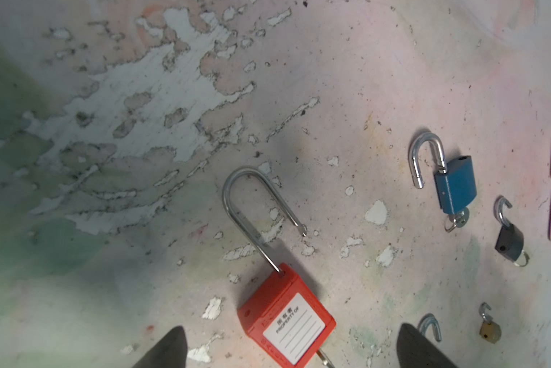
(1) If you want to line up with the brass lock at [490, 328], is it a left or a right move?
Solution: The brass lock at [490, 328]? right.
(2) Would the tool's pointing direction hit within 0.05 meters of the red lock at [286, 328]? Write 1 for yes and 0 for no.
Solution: 1
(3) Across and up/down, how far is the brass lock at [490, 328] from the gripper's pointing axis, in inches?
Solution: Shift 9 inches to the right and 6 inches down.
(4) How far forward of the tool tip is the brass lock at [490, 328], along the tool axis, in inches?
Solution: Close to 5 inches.
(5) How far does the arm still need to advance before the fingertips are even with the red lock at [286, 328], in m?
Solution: The red lock at [286, 328]: 0.03 meters.
